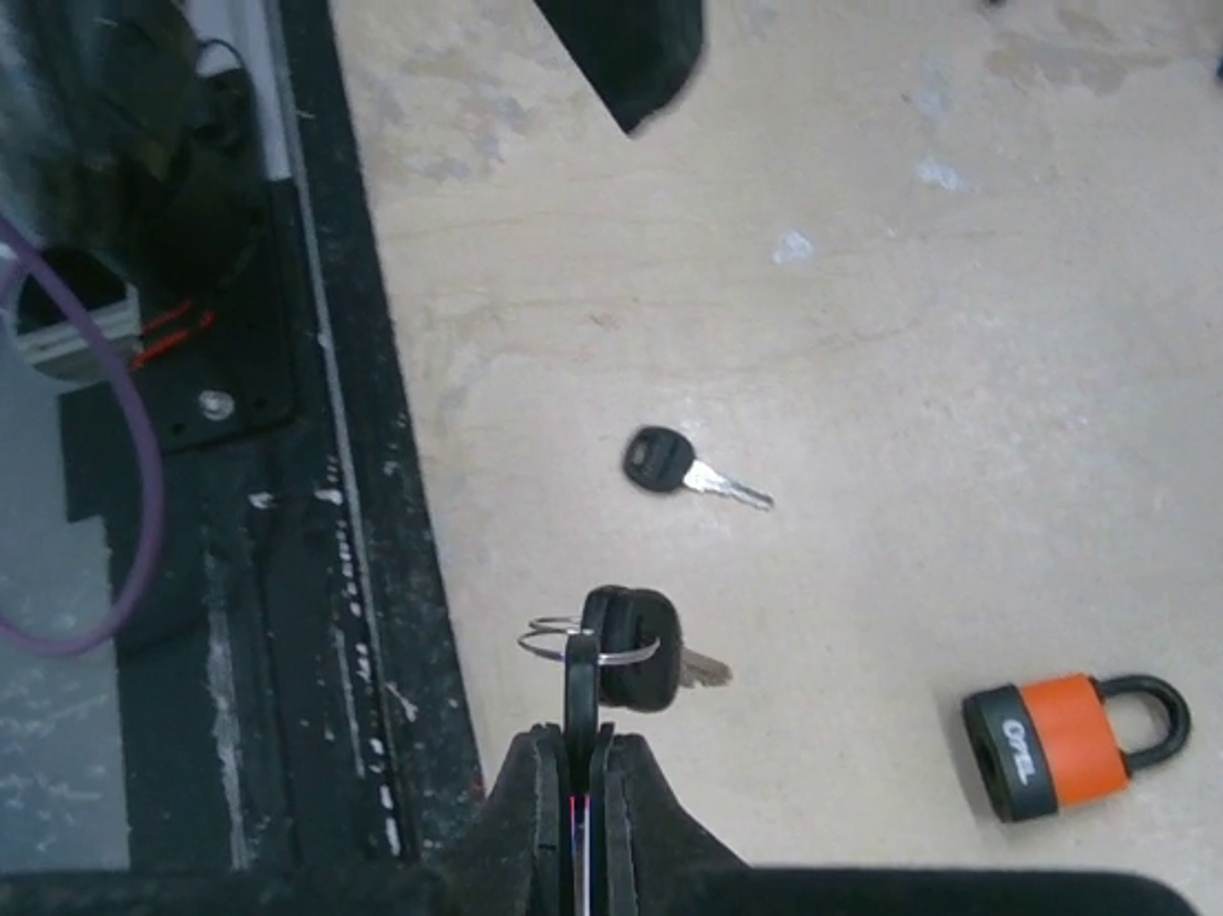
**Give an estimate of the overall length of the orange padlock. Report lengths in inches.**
3.0

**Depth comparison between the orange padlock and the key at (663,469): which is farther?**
key

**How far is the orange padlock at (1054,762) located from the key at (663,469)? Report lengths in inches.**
7.0

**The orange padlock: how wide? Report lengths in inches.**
1.6

